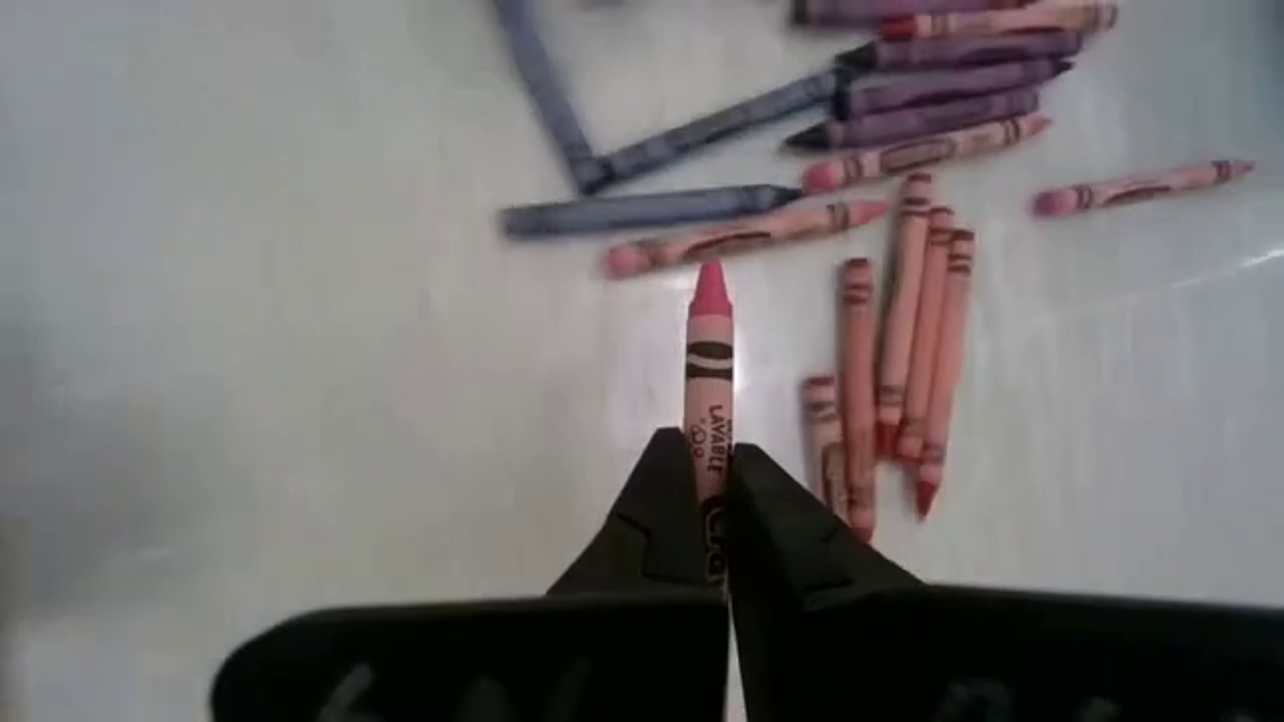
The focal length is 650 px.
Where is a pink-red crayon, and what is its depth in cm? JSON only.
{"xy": [947, 374], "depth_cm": 20.2}
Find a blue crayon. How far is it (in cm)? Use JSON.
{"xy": [715, 203], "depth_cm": 19.0}
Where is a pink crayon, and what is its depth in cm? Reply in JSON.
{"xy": [915, 199], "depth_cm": 20.8}
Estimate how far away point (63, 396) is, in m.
0.147
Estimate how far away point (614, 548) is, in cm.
6.8
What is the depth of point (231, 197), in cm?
16.5
